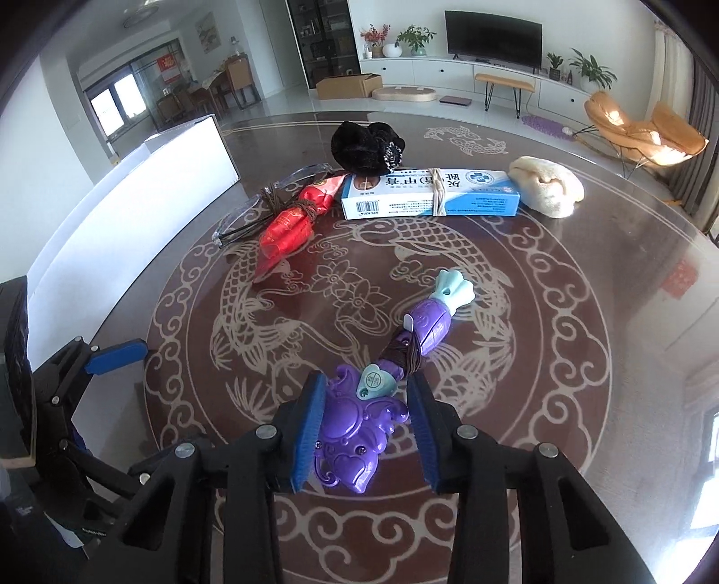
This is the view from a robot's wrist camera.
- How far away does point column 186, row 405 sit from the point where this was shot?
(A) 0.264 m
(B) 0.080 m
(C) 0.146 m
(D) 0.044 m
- C
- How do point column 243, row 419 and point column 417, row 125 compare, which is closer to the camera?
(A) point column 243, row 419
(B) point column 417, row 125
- A
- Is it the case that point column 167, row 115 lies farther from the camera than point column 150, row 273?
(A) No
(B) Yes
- B
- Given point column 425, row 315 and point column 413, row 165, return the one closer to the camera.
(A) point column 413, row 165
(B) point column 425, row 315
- B
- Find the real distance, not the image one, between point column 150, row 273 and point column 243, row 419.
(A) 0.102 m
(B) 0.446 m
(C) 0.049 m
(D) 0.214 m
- D
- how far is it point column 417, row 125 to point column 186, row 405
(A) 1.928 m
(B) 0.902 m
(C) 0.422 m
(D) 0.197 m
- C
